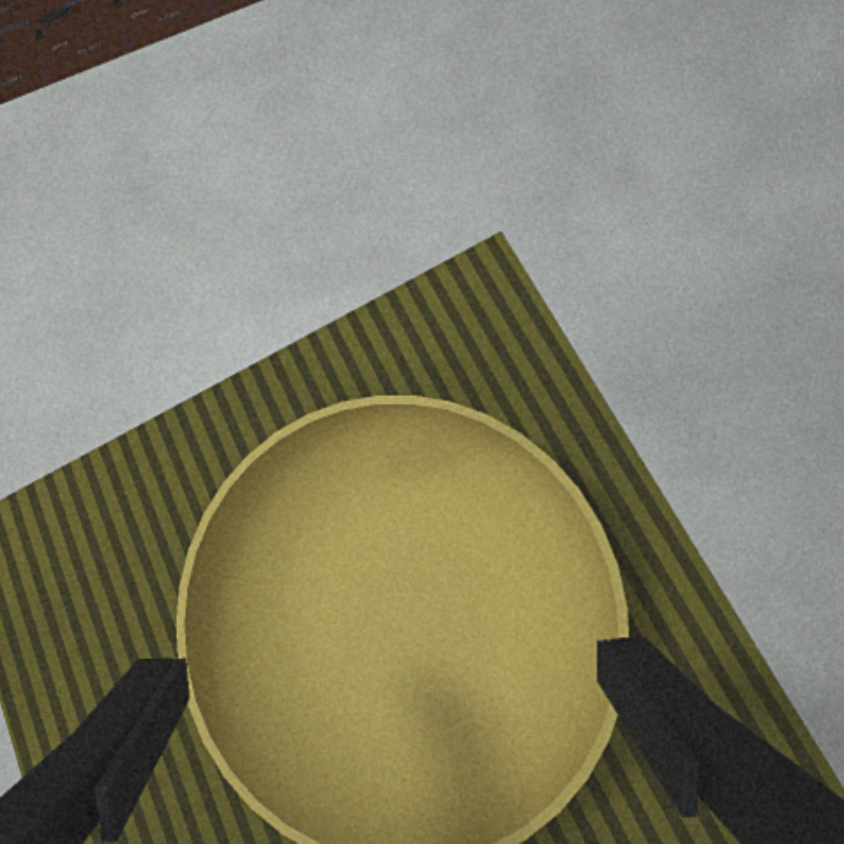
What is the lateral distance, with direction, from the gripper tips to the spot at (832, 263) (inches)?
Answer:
Right 6.7 inches
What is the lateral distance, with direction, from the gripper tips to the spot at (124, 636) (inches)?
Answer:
Left 4.2 inches
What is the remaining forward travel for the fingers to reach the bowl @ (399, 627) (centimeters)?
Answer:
8.9 centimeters
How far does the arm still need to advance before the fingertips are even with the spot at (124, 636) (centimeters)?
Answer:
10.9 centimeters
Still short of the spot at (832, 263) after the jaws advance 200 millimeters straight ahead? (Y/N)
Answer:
N
